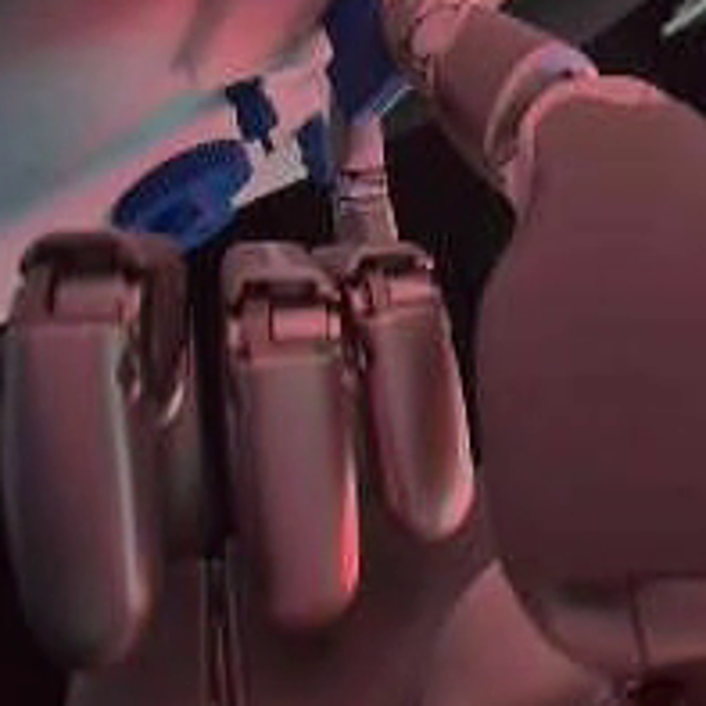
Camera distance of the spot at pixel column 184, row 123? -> The depth is 15.4 centimetres.
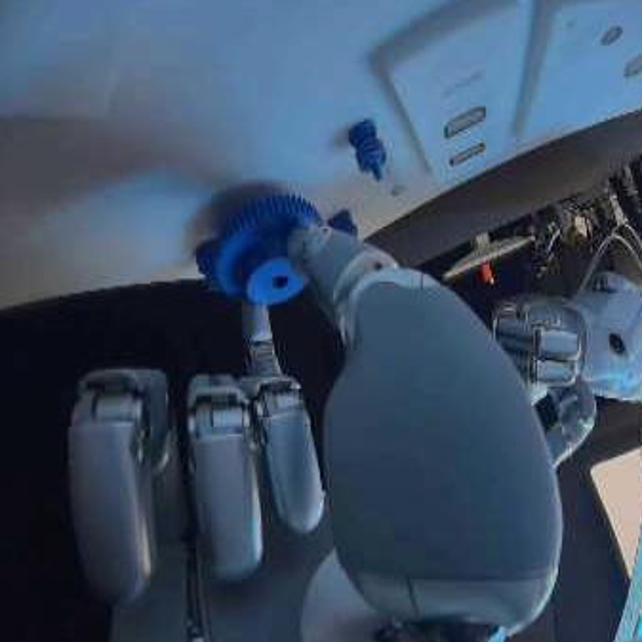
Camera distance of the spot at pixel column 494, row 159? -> The depth is 15.1 centimetres.
